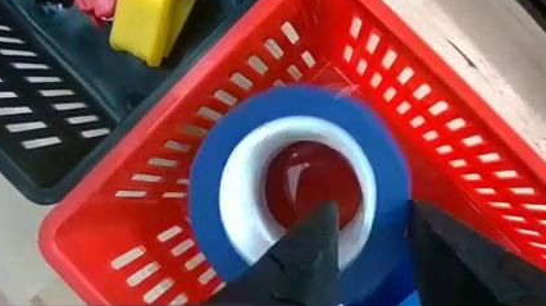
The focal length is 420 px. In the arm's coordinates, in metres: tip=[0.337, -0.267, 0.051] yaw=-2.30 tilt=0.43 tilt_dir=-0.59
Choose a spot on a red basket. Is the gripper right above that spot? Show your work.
Red basket: at (459, 150)
Where the gripper would land: (376, 213)
Offset right in the picture ≈ 0.029 m
Offset up in the picture ≈ 0.018 m
Picture right, in the arm's axes = (cos(yaw), sin(yaw)) = (cos(-2.30), sin(-2.30)) = (-0.666, -0.746)
Picture up, in the arm's axes = (-sin(yaw), cos(yaw)) = (0.746, -0.666)
Move = offset right × picture right + offset up × picture up = 0.029 × (-0.666, -0.746) + 0.018 × (0.746, -0.666) = (-0.006, -0.034) m
Target = tip + move = (0.337, -0.267) + (-0.006, -0.034) = (0.331, -0.301) m
Length of the move = √((-0.006)² + (-0.034)²) = 0.035 m
Lined up (within 0.02 m)? 0.035 ≥ 0.02, so no
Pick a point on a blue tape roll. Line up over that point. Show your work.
Blue tape roll: at (303, 185)
Where the gripper would land: (376, 213)
Offset right in the picture ≈ -0.027 m
Offset up in the picture ≈ 0.006 m
Picture right, in the arm's axes = (cos(yaw), sin(yaw)) = (cos(-2.30), sin(-2.30)) = (-0.666, -0.746)
Picture up, in the arm's axes = (-sin(yaw), cos(yaw)) = (0.746, -0.666)
Move = offset right × picture right + offset up × picture up = -0.027 × (-0.666, -0.746) + 0.006 × (0.746, -0.666) = (0.022, 0.016) m
Target = tip + move = (0.337, -0.267) + (0.022, 0.016) = (0.359, -0.251) m
Length of the move = √(0.022² + 0.016²) = 0.027 m
Lined up before moving (within 0.02 m)? 0.027 ≥ 0.02, so no
